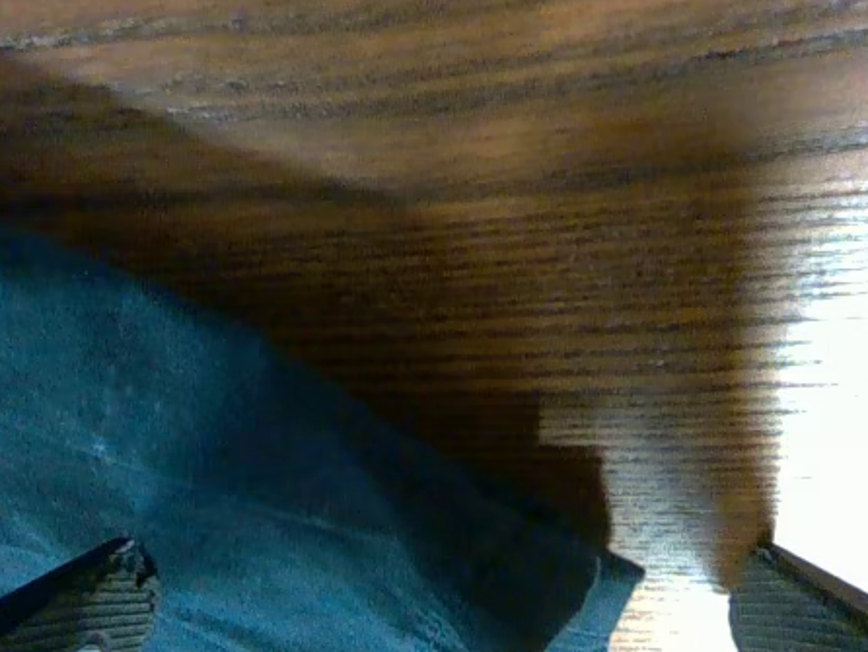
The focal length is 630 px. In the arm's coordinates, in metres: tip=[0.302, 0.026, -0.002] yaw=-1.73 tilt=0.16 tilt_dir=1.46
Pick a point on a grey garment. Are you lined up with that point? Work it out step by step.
Grey garment: pixel (63, 415)
Spot straight below the gripper: (444, 552)
Offset right in the image ~ -0.062 m
Offset up in the image ~ 0.018 m
Image right, in the arm's axes = (cos(yaw), sin(yaw)) = (cos(-1.73), sin(-1.73)) = (-0.159, -0.987)
Image up, in the arm's axes = (-sin(yaw), cos(yaw)) = (0.987, -0.159)
Move = offset right * image right + offset up * image up = -0.062 * (-0.159, -0.987) + 0.018 * (0.987, -0.159) = (0.028, 0.058) m
Goal = tip + move = (0.302, 0.026) + (0.028, 0.058) = (0.330, 0.084) m
Length of the move = sqrt(0.028**2 + 0.058**2) = 0.064 m
Lined up (within 0.02 m)? 0.064 >= 0.02, so no
